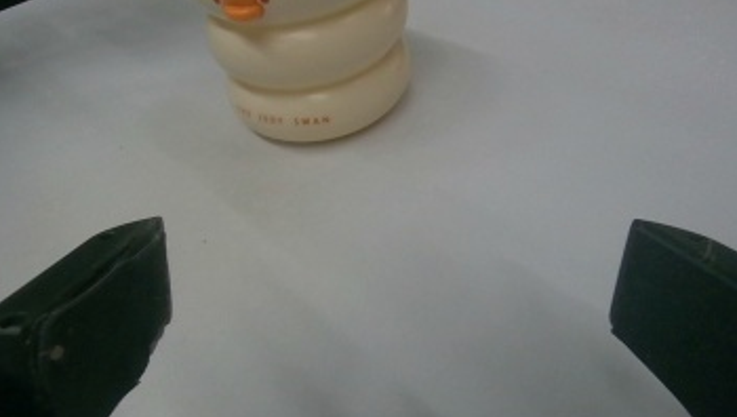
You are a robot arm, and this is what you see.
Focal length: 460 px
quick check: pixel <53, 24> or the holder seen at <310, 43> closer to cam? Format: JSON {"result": "holder seen at <310, 43>"}
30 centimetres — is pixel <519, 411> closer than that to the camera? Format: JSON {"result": true}
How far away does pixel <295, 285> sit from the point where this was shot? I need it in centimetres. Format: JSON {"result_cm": 18.4}
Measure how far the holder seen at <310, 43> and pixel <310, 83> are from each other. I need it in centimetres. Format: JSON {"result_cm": 1.9}
